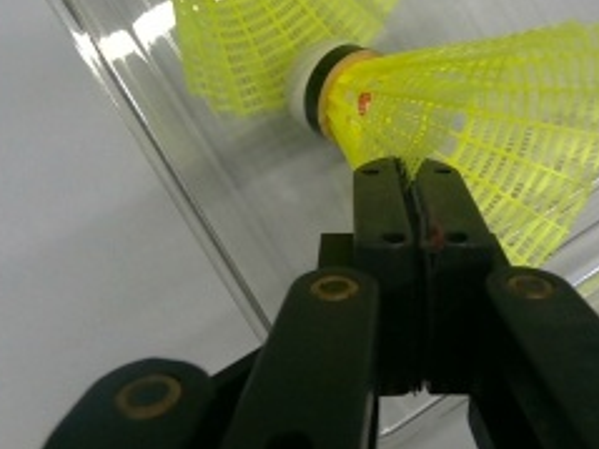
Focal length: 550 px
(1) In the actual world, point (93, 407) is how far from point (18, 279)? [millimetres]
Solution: approximately 124 millimetres
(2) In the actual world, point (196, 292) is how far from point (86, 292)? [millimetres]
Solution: approximately 32 millimetres
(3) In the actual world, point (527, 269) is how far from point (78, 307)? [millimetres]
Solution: approximately 136 millimetres
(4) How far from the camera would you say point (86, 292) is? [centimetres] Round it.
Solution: approximately 17 centimetres
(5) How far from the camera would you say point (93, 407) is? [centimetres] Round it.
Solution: approximately 6 centimetres
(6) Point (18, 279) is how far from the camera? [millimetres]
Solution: approximately 171 millimetres
